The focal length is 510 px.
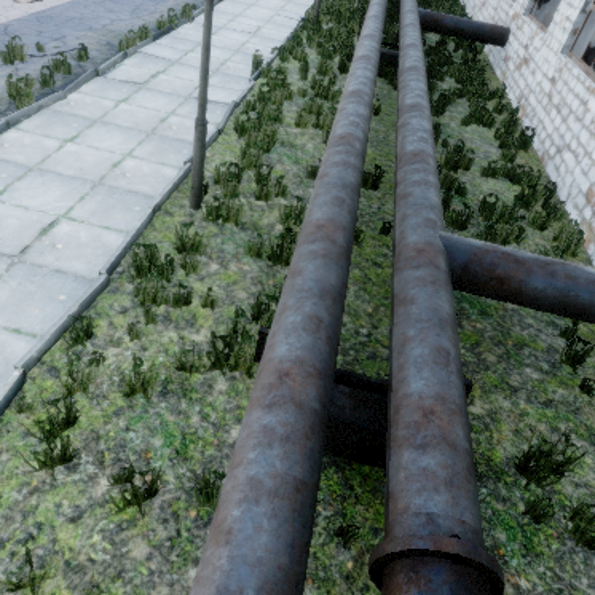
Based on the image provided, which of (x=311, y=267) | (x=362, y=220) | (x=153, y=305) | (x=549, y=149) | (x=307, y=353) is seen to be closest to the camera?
(x=307, y=353)

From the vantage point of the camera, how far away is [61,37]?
11.9 m

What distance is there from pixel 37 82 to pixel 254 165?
502cm

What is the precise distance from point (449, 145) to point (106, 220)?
23.8 ft

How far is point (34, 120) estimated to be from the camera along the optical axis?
846 centimetres

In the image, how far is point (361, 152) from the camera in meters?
6.86

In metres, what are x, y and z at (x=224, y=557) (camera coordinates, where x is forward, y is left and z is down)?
(2.69, 0.38, 1.33)

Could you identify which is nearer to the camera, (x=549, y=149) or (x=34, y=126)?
(x=34, y=126)

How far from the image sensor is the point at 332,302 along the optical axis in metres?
4.36

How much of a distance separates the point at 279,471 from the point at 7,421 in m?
2.70

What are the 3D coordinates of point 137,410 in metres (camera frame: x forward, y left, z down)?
(4.66, 1.46, 1.02)

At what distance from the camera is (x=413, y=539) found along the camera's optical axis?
2.89 meters

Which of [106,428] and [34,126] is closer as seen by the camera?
[106,428]

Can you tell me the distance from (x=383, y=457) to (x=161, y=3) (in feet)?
54.3

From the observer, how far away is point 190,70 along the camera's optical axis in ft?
38.1

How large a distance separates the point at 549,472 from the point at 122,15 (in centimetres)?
1543

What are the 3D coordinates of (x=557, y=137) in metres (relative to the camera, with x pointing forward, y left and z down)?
(10.50, -5.31, -3.29)

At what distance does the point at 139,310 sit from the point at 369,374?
2.60 metres

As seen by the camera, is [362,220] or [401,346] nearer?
[401,346]

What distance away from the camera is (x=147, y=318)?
5.34 m

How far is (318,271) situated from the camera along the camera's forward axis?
4.55 metres

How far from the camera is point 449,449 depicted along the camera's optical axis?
3.40 m

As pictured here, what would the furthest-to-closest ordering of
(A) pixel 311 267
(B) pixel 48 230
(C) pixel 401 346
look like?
(B) pixel 48 230, (A) pixel 311 267, (C) pixel 401 346
